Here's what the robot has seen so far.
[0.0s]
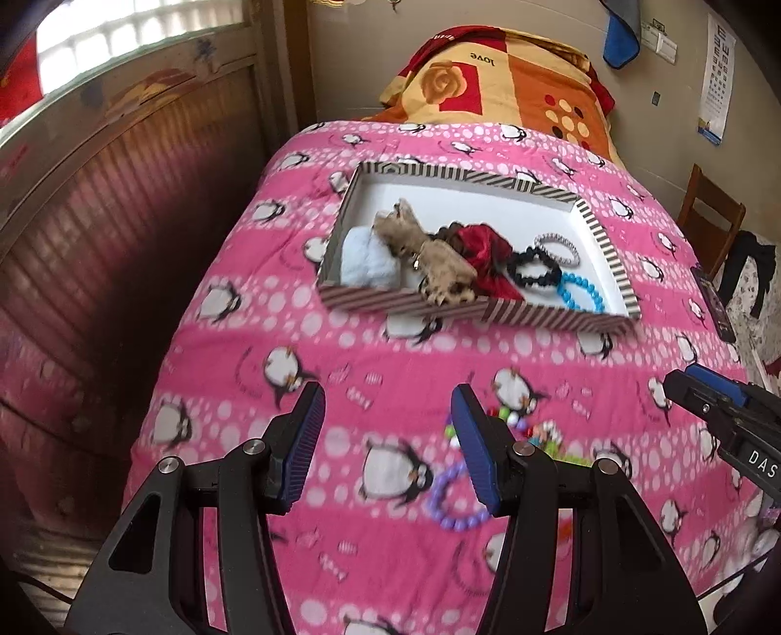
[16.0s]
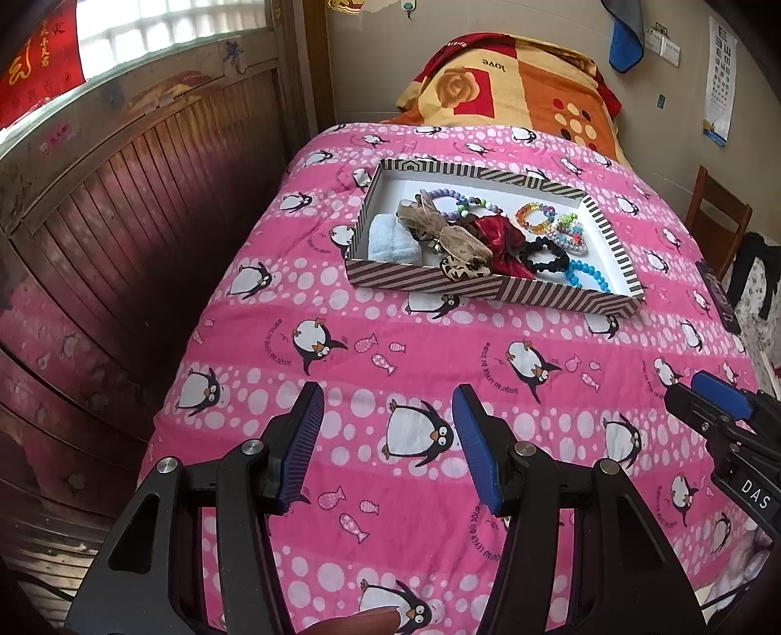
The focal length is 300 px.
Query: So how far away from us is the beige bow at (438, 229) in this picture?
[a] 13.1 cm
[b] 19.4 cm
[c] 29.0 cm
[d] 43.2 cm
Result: [c] 29.0 cm
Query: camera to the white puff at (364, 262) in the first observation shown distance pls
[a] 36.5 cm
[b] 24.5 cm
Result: [b] 24.5 cm
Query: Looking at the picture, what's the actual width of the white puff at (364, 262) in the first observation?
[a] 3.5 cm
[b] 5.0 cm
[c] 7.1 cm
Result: [b] 5.0 cm
